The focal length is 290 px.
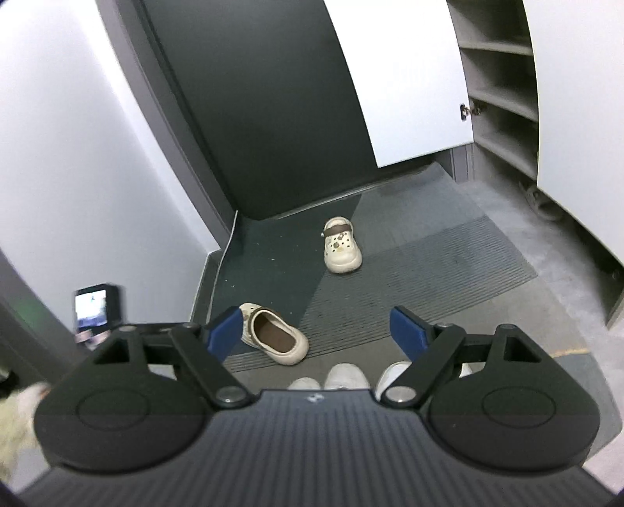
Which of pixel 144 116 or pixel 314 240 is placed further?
pixel 314 240

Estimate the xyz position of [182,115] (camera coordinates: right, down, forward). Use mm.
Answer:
(-525, -509, 980)

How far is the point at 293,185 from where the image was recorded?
3.906 ft

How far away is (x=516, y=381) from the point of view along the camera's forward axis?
5.3 centimetres

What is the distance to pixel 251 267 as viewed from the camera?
110.0 cm

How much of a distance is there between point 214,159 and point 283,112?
0.339m

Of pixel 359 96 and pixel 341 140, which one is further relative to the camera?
pixel 341 140

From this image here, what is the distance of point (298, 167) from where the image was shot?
3.752ft

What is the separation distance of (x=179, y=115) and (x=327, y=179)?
657 mm

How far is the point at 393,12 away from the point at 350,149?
1.861 ft

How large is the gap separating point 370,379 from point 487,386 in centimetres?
63.3

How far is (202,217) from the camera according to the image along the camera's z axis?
3.417 feet

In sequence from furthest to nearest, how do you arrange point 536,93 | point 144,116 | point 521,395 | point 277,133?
point 277,133 > point 144,116 > point 536,93 > point 521,395

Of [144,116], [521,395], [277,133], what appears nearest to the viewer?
[521,395]

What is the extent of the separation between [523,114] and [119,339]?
0.881 m

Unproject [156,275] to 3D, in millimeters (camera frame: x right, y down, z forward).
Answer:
(-490, 96, 801)

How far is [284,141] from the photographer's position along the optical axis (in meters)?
1.079

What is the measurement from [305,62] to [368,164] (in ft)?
1.575

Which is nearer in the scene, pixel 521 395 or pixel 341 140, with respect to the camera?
pixel 521 395

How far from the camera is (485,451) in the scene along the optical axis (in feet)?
0.121

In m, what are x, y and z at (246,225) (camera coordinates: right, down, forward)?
(-0.304, -0.085, 1.257)

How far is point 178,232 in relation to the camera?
3.243ft

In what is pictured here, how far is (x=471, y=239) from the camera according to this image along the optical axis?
806mm
